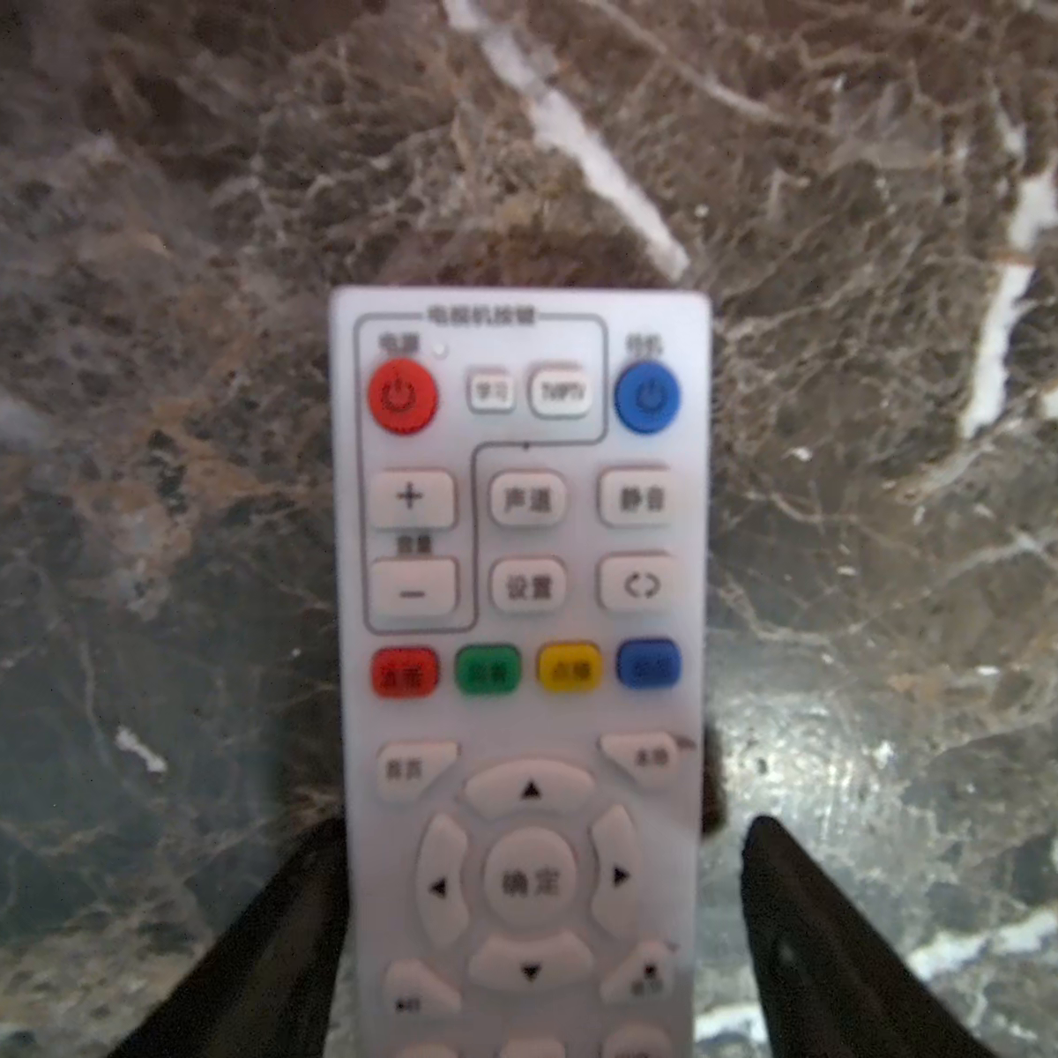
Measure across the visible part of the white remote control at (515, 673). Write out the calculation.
Physical size ~ 4.8 cm
Edges: (340, 673), (702, 673)
Apparent size = 702 - 340 = 362 px
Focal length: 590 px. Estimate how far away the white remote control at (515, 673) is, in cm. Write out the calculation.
Distance from the camera = focal length * physical size / apparent size = 590 * 4.8 / 362 = 7.8 cm
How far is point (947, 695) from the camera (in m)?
0.103
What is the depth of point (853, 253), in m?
0.092
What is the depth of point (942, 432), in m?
0.097
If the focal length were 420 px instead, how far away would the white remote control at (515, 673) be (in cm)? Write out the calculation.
Distance from the camera = focal length * physical size / apparent size = 420 * 4.8 / 362 = 5.6 cm
